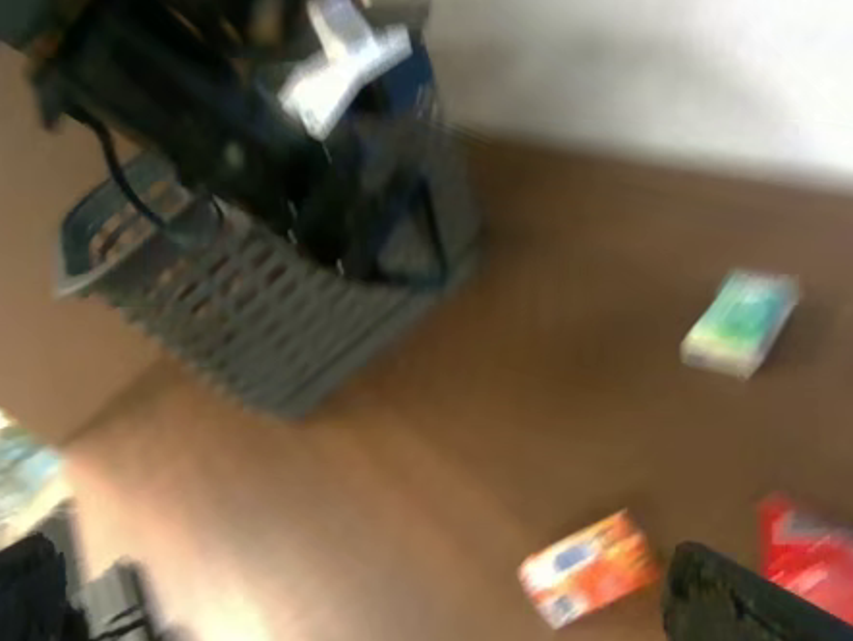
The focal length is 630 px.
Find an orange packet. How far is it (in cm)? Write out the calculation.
Position in the image: (595, 566)
Endpoints: (530, 597), (645, 542)
Span in pixels = √((645 − 530)² + (597 − 542)²) = 127 px
Real span ≈ 8.0 cm
Depth = focal length × real span / span in pixels = 630 × 8.0 / 127 = 39.7 cm
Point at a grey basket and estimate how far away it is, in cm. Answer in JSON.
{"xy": [275, 325], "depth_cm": 63.8}
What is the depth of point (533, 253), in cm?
70.3
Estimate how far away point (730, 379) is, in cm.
47.9
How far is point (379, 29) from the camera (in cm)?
32.6
